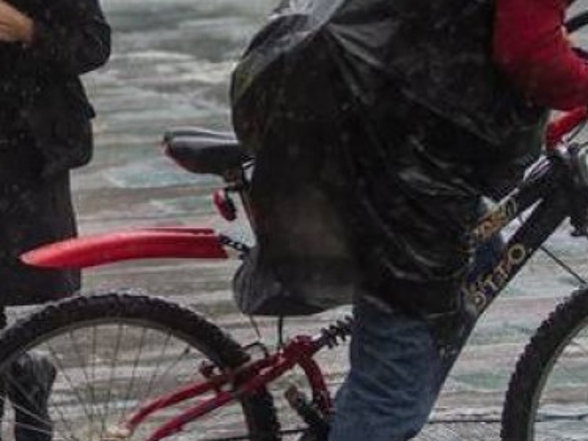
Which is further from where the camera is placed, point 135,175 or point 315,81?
point 135,175

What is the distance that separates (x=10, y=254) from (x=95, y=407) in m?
0.61

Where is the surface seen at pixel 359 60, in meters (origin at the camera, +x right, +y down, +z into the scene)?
(0.12, -0.29, 5.63)

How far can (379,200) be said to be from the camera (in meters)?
5.70

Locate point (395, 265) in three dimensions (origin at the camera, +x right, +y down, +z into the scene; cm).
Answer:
(18, 8, 572)

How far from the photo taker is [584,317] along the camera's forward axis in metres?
6.28

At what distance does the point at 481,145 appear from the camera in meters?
5.79

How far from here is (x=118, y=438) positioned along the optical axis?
6.18m

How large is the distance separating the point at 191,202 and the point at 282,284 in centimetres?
555

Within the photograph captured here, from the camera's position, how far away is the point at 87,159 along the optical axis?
6717 millimetres

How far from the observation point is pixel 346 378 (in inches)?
234

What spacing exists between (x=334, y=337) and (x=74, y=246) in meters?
0.55

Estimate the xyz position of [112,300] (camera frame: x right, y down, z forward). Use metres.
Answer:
(-0.35, 0.16, 6.12)

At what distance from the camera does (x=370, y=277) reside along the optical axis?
18.8ft

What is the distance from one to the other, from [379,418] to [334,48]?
2.36 feet

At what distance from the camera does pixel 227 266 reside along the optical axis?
10.2m

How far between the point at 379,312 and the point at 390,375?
123 mm

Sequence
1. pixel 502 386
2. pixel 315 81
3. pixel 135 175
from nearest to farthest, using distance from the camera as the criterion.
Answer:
1. pixel 315 81
2. pixel 502 386
3. pixel 135 175

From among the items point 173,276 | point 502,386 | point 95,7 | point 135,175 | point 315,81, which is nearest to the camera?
point 315,81

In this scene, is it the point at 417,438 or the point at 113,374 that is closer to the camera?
the point at 113,374

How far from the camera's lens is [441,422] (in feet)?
25.9

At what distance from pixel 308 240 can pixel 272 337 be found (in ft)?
10.8

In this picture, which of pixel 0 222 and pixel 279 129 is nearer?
pixel 279 129
